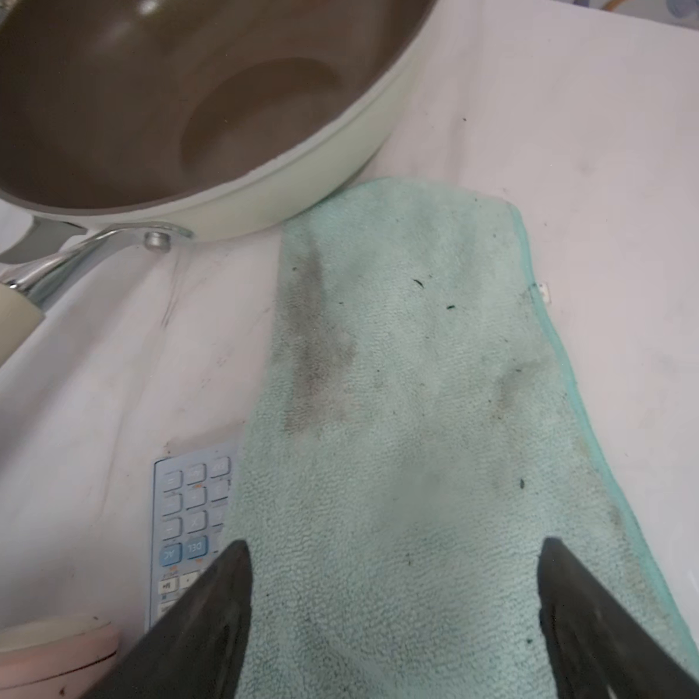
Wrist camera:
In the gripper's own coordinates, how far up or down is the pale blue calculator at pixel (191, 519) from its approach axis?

down by 6.9 cm

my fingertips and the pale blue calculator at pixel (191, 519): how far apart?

about 14.0 cm

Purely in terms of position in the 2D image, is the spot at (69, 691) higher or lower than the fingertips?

lower

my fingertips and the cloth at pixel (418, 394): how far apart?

about 11.6 cm

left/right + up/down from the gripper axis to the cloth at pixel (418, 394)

right by 1.1 cm, down by 3.0 cm

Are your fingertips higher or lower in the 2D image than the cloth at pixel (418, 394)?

lower

